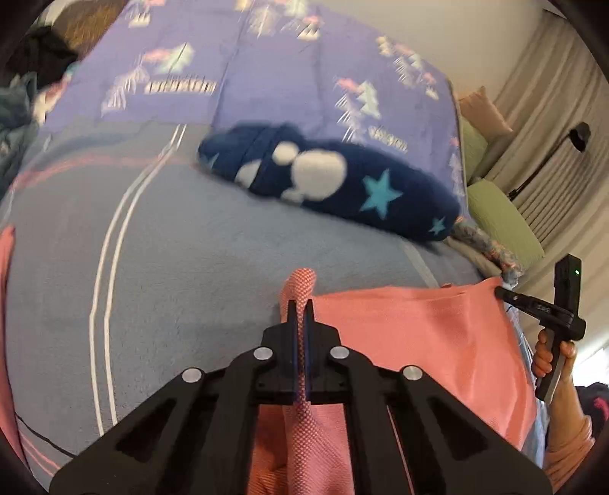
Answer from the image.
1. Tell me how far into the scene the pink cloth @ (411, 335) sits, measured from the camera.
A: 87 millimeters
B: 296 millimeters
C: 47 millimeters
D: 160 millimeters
D
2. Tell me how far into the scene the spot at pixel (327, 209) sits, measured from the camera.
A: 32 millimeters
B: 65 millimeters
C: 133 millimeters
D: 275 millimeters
D
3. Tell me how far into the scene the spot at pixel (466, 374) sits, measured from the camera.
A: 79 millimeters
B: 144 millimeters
B
